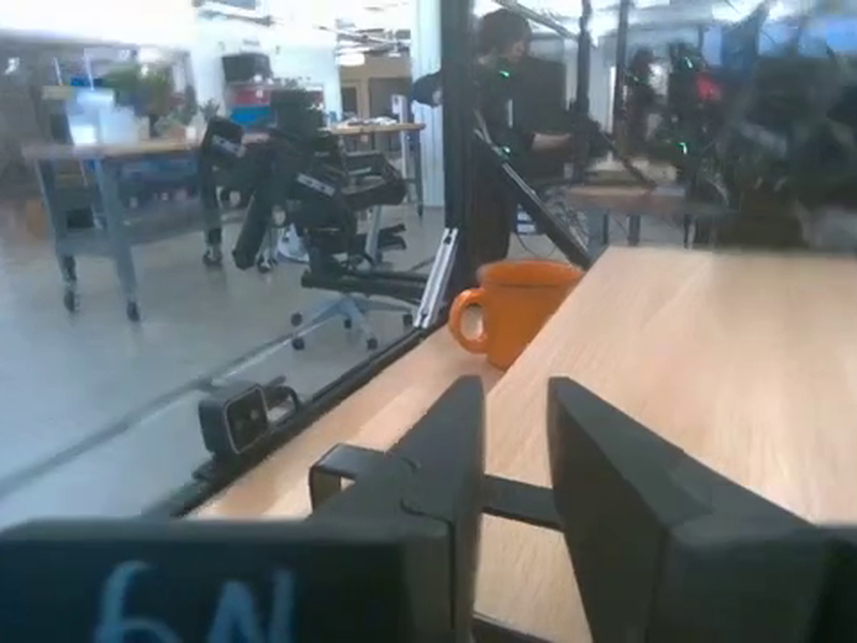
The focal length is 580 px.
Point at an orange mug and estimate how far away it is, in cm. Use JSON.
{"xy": [520, 308], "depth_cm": 57.9}
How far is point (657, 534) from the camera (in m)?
0.06
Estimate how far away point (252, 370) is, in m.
2.79
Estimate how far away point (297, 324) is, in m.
3.29
